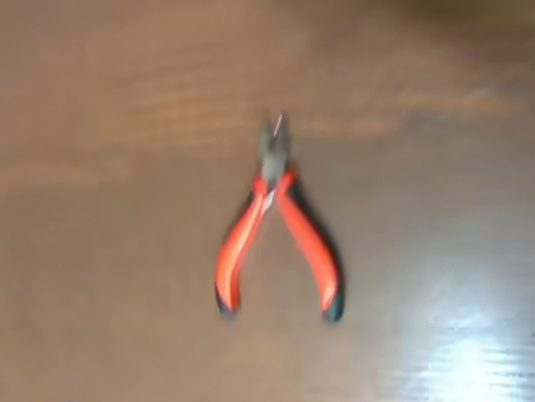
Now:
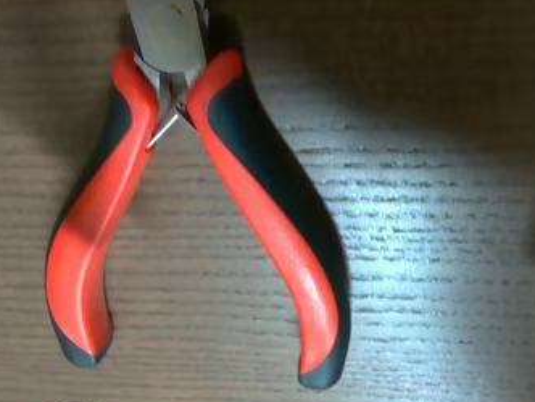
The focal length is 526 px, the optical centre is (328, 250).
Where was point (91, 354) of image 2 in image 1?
[229, 306]
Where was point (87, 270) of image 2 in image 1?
[232, 262]
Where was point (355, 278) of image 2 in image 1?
[346, 267]
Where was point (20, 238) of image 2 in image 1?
[206, 256]
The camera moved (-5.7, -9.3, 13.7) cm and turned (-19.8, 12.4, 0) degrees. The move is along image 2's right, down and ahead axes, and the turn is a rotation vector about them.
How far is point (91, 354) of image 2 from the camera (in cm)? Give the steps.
Match in image 1: (229, 306)
Lens distortion: small
Without the rotation = (229, 306) rotated by (19.8, -12.4, 0) degrees = (99, 118)
Shift in y = 118 - 354 = -236 px
Pixels from centre = 118 - 250 = -132 px
Depth = (focal length × move down - pixels from centre × move ahead) / shift = (526 × (-9.3) - (-132) × 13.7) / (-236) = (-4891.8 - (-1808.4)) / (-236) = -3083.4 / (-236) = 13.1 cm
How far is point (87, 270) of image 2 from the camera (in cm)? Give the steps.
Match in image 1: (232, 262)
Lens distortion: small
Without the rotation = (232, 262) rotated by (19.8, -12.4, 0) degrees = (97, 67)
Shift in y = 67 - 270 = -203 px
Pixels from centre = 67 - 250 = -183 px
Depth = (focal length × move down - pixels from centre × move ahead) / shift = (526 × (-9.3) - (-183) × 13.7) / (-203) = (-4891.8 - (-2507.1)) / (-203) = -2384.7 / (-203) = 11.7 cm
